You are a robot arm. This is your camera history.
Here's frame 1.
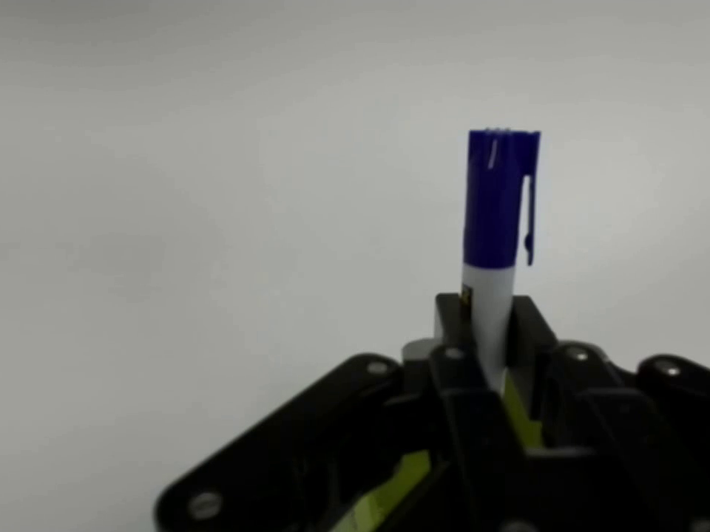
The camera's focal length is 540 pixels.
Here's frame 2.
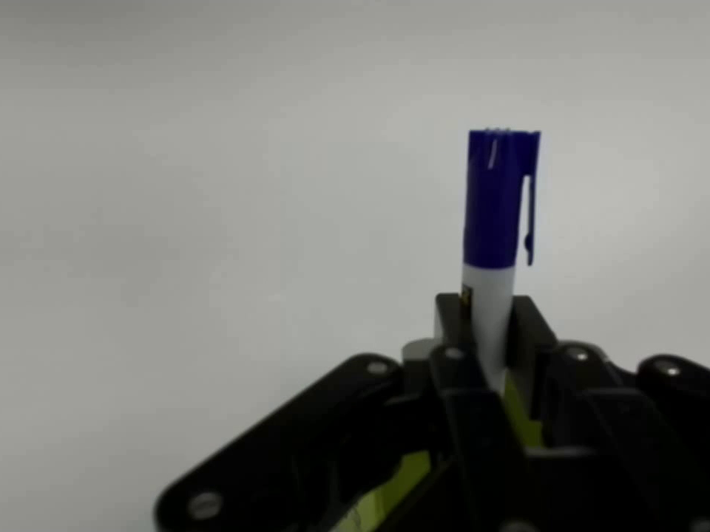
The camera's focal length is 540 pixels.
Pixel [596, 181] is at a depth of 34.8 centimetres.
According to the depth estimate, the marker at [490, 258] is 15.2 centimetres from the camera.
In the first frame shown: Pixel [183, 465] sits 24.1 centimetres from the camera.
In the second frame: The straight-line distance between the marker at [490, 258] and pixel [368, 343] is 13.3 centimetres.
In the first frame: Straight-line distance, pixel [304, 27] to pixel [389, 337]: 19.3 centimetres.
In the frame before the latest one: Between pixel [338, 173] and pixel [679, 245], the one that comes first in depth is pixel [338, 173].
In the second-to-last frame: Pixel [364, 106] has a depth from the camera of 32.5 centimetres.
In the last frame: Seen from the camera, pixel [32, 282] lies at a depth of 24.6 centimetres.
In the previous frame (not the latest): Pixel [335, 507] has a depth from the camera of 10.7 centimetres.
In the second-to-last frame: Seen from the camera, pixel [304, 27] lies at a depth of 33.0 centimetres.
